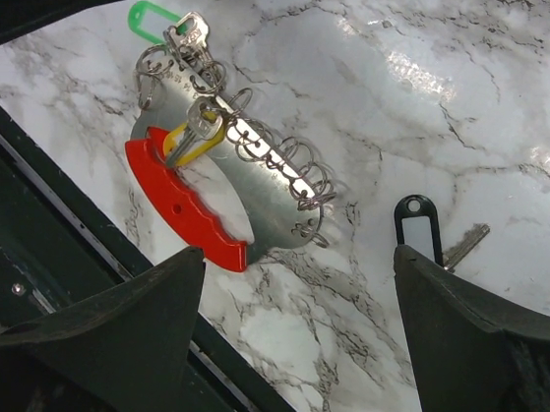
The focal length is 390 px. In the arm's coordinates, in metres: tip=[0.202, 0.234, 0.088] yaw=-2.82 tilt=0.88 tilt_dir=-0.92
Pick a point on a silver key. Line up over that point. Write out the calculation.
Silver key: at (455, 255)
Going straight down, the gripper lands at: (350, 231)
Error right in the picture ≈ 0.056 m
Error up in the picture ≈ -0.010 m
Picture right, in the arm's axes = (cos(yaw), sin(yaw)) = (cos(-2.82), sin(-2.82)) = (-0.949, -0.316)
Picture up, in the arm's axes = (-sin(yaw), cos(yaw)) = (0.316, -0.949)
Move = error right × picture right + error up × picture up = 0.056 × (-0.949, -0.316) + (-0.010) × (0.316, -0.949) = (-0.056, -0.008) m
Goal = tip + move = (0.202, 0.234) + (-0.056, -0.008) = (0.146, 0.226) m
Distance to move = √((-0.056)² + (-0.008)²) = 0.057 m
Lined up to begin with (within 0.02 m)? 0.057 ≥ 0.02, so no
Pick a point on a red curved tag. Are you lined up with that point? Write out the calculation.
Red curved tag: at (177, 204)
Going straight down, the gripper lands at: (350, 231)
Error right in the picture ≈ -0.113 m
Error up in the picture ≈ 0.015 m
Picture right, in the arm's axes = (cos(yaw), sin(yaw)) = (cos(-2.82), sin(-2.82)) = (-0.949, -0.316)
Picture up, in the arm's axes = (-sin(yaw), cos(yaw)) = (0.316, -0.949)
Move = error right × picture right + error up × picture up = -0.113 × (-0.949, -0.316) + 0.015 × (0.316, -0.949) = (0.112, 0.021) m
Goal = tip + move = (0.202, 0.234) + (0.112, 0.021) = (0.314, 0.255) m
Distance to move = √(0.112² + 0.021²) = 0.114 m
Lined up (within 0.02 m)? 0.114 ≥ 0.02, so no
